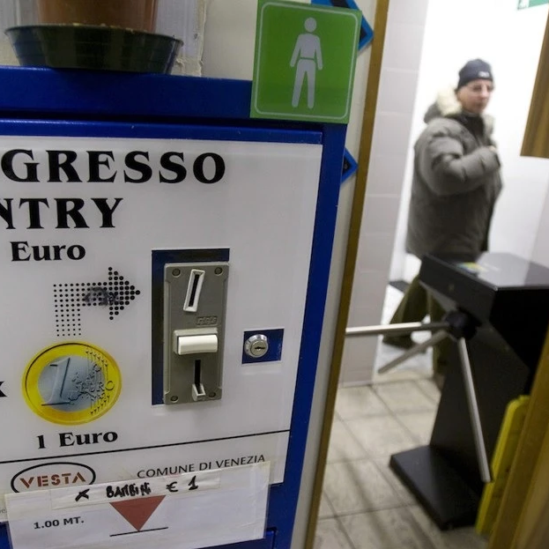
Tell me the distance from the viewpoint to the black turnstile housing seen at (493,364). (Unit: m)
2.243 m

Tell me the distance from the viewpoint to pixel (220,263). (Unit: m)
1.102 m

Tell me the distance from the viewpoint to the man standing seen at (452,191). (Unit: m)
2.890 m

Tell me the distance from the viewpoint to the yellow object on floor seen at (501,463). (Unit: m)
1.887 m

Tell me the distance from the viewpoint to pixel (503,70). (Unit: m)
3.660 m

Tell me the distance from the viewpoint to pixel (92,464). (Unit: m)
1.160 m

